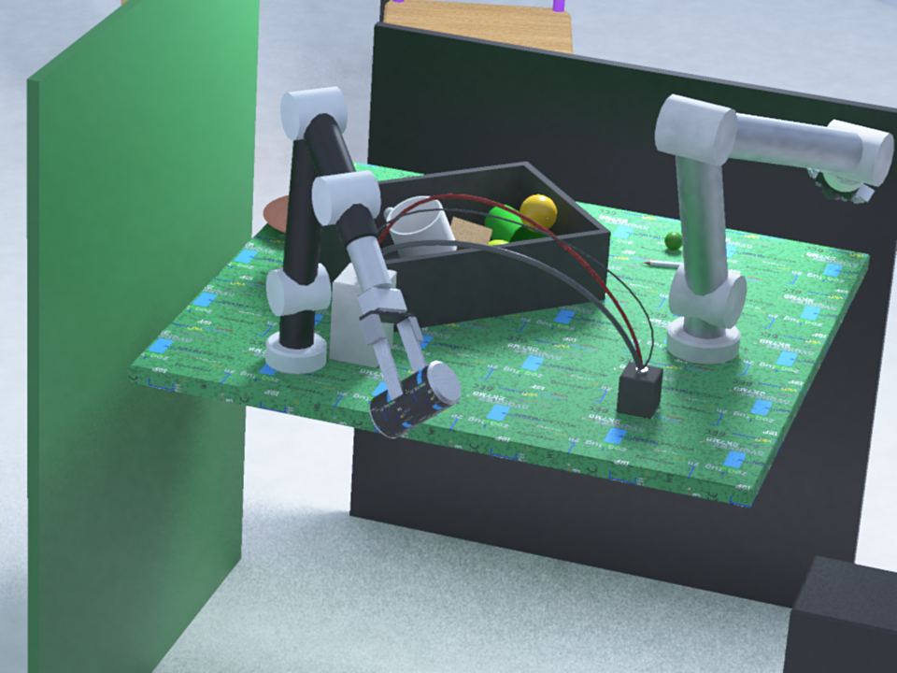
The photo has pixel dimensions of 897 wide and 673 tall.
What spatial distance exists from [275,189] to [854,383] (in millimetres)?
2231

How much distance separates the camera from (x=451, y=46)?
18.242 ft

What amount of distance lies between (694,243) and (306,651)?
1.304m

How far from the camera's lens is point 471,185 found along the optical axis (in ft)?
16.818

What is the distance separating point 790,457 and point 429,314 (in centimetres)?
109.8

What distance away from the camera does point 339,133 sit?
4470mm

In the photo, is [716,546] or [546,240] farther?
[716,546]

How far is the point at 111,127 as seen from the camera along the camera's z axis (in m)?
4.819

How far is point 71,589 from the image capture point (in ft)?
16.483

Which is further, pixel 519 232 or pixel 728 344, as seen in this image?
pixel 519 232

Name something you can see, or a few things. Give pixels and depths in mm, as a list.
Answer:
- can (416, 400): 4290 mm

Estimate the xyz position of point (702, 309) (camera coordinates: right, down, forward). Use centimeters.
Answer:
(38.9, -4.1, 476.0)

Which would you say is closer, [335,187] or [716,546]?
[335,187]

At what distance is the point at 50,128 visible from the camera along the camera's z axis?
458.6 centimetres

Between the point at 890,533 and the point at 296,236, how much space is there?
6.369 ft

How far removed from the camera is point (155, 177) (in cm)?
504.4

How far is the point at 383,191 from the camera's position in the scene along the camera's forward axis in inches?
199.07

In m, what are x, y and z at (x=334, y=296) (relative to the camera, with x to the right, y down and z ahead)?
(-0.173, -0.060, 4.682)
